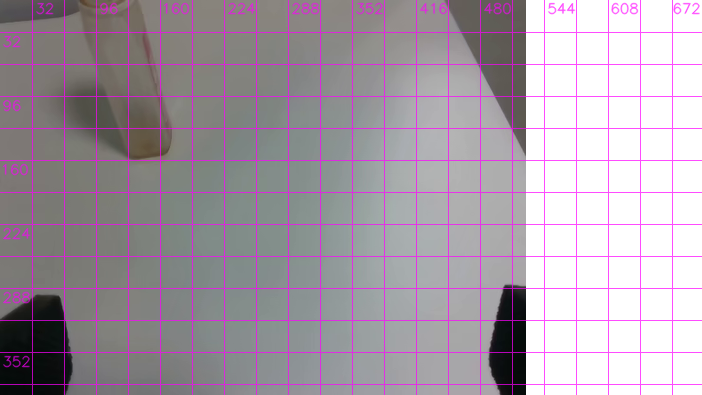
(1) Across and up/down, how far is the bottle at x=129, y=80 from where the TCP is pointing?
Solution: Shift 105 mm to the left and 15 mm up.
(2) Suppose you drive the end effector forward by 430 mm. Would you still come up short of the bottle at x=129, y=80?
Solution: nope
